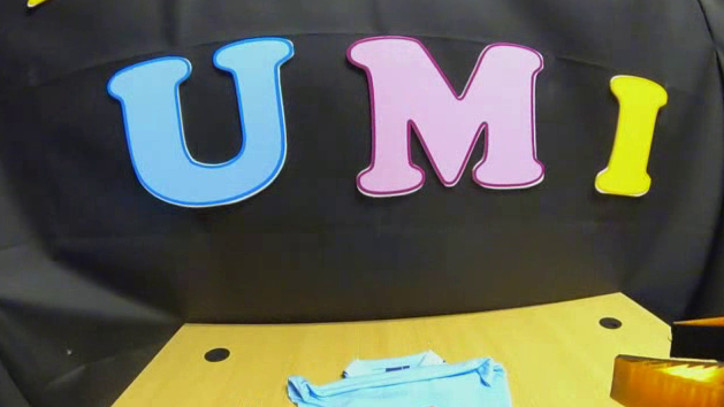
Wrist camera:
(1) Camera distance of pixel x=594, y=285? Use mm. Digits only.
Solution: 740
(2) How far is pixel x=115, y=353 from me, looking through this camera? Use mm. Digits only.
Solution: 638
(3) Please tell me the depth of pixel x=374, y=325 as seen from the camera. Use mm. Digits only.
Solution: 731
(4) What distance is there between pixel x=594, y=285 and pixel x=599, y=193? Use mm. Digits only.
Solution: 255
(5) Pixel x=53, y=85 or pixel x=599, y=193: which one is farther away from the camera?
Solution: pixel x=599, y=193
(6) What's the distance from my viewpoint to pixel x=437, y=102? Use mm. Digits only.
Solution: 619
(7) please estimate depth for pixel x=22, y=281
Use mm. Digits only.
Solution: 508
